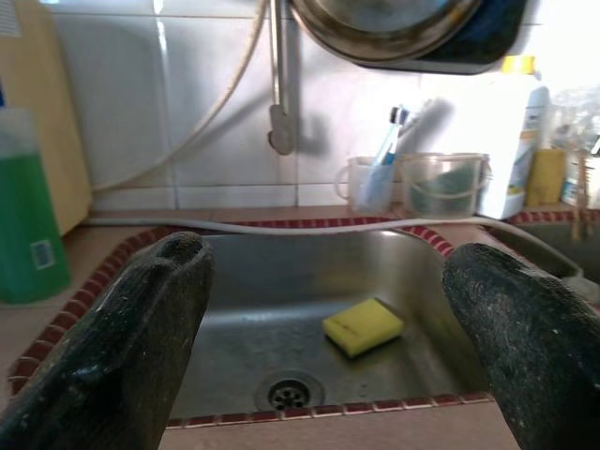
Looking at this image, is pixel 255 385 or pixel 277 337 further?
pixel 277 337

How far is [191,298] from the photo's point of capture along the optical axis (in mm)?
85

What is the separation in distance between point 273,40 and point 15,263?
39.1 centimetres

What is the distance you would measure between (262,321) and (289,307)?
4.6 centimetres

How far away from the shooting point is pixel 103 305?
66mm

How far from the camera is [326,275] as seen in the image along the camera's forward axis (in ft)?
1.87

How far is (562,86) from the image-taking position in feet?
1.95

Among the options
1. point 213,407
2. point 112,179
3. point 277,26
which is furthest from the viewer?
point 112,179

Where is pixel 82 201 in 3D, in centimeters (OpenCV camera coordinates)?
(-29.2, -3.0, 50.2)

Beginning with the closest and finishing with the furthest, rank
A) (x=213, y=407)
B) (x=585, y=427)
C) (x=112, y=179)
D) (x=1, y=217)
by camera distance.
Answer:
1. (x=585, y=427)
2. (x=1, y=217)
3. (x=213, y=407)
4. (x=112, y=179)

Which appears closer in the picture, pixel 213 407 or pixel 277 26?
pixel 213 407

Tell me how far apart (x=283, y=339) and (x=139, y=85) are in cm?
41.5

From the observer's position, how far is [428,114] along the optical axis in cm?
59.4

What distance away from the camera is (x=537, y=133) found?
0.55m

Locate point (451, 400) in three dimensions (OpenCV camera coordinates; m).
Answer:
(0.098, 0.116, 0.247)

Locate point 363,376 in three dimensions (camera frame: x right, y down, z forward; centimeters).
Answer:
(8.0, 19.9, 49.1)

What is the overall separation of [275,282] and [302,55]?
33.1 centimetres

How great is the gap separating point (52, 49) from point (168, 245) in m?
0.50

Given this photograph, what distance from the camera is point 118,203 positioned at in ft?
1.90

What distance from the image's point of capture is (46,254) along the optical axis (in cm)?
34.8

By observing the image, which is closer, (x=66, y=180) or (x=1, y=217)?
(x=1, y=217)

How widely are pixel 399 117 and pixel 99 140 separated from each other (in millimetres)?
424

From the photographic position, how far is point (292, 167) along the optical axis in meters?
0.60
